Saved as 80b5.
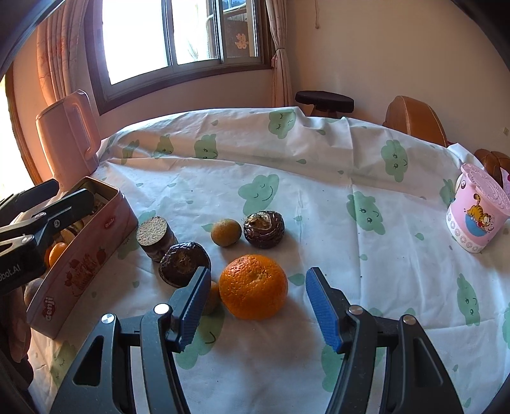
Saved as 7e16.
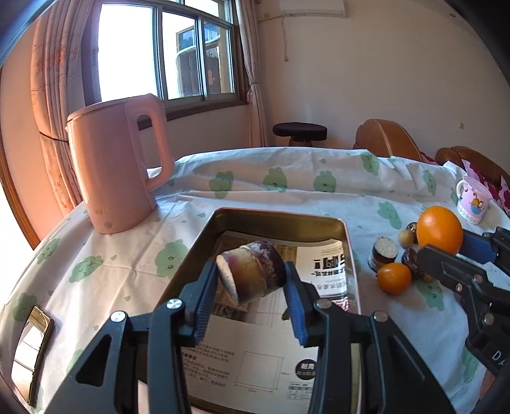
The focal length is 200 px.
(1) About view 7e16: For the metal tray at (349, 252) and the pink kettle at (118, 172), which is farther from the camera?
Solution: The pink kettle is deeper.
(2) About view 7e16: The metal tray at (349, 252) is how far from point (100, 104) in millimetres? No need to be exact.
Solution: It comes to 361 mm.
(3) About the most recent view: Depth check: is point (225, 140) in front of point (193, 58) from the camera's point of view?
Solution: no
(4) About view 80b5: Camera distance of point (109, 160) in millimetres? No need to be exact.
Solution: 332 mm or so.
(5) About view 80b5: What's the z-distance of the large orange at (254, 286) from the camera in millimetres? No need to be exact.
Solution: Its depth is about 112 mm.
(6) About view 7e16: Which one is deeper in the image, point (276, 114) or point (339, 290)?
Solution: Point (276, 114) is farther.
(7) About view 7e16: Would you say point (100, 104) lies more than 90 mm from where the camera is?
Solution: yes
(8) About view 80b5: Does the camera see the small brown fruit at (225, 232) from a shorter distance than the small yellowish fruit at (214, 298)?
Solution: no
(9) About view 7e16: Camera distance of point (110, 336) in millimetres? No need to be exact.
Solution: 50 mm from the camera.
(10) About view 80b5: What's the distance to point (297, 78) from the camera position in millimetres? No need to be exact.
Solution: About 1887 mm.
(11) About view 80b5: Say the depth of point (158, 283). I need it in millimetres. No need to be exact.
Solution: Approximately 148 mm.
